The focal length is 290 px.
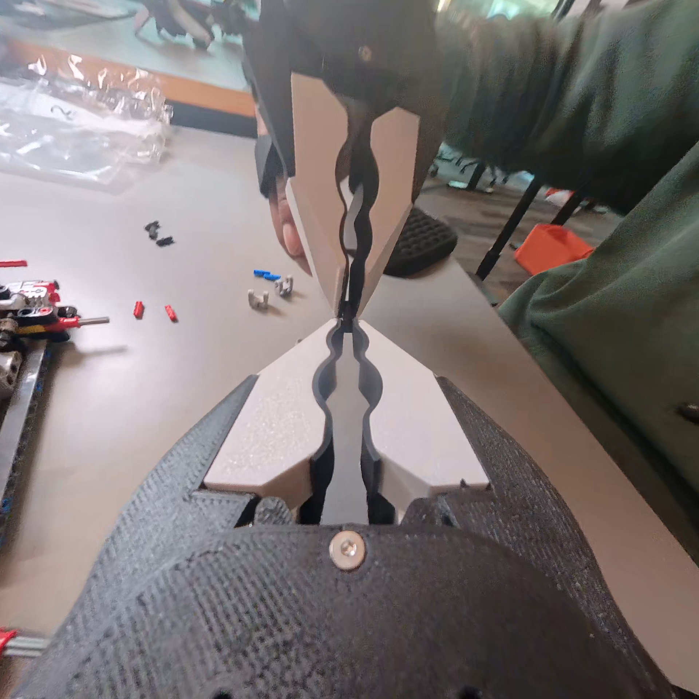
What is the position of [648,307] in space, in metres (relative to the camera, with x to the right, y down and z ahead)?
(0.219, -0.031, 0.214)

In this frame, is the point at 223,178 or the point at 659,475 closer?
the point at 659,475

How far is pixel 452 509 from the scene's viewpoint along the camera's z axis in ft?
0.197

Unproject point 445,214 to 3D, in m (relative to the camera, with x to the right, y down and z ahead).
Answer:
(0.845, -1.187, 2.574)

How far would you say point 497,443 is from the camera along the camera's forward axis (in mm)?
74

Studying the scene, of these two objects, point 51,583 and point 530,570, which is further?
point 51,583

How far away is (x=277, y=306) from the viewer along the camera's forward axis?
0.262 meters

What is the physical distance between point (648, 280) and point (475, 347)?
0.423 ft

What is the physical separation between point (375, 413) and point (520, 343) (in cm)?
27.8

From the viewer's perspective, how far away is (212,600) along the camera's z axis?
0.146ft

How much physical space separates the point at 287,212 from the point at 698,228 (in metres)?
0.282

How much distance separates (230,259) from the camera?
0.293 m

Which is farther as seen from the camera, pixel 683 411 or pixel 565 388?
pixel 565 388

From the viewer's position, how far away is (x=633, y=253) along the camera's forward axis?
252mm

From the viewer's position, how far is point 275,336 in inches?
9.38

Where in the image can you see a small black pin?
(346,321)

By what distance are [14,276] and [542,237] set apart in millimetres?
2436

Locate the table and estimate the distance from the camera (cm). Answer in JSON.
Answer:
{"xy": [158, 397], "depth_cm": 18.4}

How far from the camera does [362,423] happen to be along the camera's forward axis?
201mm
